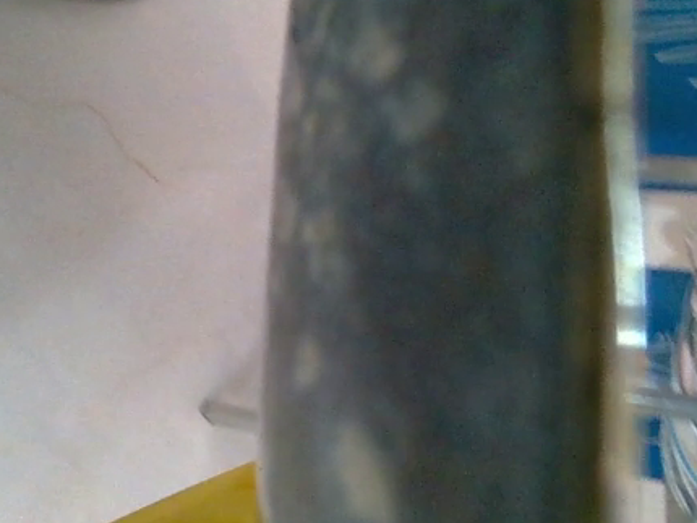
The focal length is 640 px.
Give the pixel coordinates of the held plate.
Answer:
[444,248]

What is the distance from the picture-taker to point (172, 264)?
388mm

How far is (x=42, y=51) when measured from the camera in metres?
0.285

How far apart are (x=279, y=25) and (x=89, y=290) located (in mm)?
261

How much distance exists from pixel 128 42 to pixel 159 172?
0.073 m

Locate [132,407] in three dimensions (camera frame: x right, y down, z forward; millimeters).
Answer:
(-124, 83, 366)

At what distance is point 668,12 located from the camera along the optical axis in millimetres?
495

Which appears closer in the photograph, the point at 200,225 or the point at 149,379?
the point at 149,379

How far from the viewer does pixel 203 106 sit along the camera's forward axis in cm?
40.1

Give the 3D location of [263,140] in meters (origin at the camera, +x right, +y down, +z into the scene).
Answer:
(-0.063, -0.091, 0.474)

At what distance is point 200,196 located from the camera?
0.409m

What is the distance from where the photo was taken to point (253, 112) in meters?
0.458

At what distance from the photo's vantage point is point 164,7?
0.357 meters

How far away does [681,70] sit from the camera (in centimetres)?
53.2

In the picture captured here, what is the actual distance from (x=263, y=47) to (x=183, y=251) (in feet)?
0.550

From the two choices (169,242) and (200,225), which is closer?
(169,242)

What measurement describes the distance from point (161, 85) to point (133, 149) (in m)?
0.044
